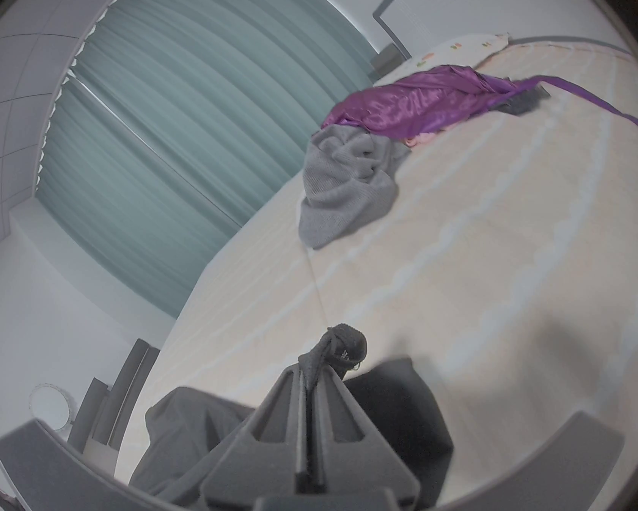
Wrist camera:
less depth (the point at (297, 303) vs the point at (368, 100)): point at (297, 303)
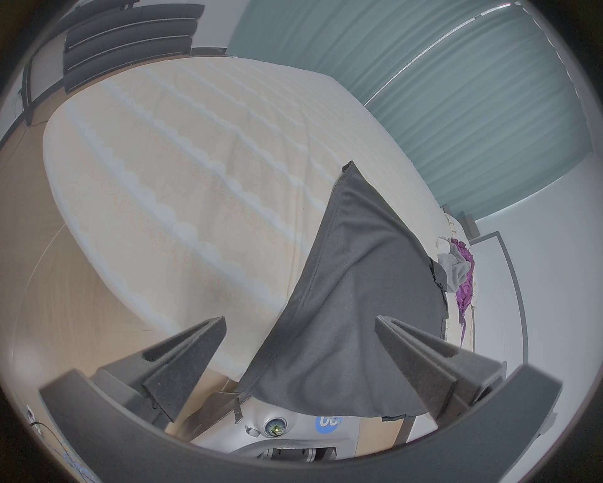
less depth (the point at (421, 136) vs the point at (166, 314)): point at (166, 314)
